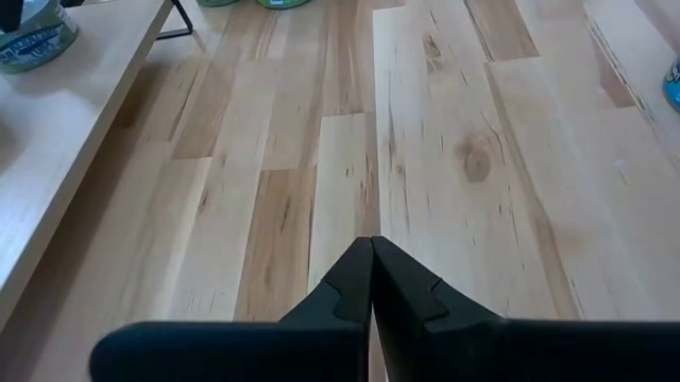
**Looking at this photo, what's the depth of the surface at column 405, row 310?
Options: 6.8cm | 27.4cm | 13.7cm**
6.8cm

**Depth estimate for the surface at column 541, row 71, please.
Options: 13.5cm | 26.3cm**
26.3cm

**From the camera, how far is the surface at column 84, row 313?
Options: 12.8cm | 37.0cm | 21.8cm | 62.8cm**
21.8cm

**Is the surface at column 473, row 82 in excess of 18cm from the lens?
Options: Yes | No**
Yes

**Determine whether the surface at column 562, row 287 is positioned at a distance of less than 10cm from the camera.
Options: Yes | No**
No

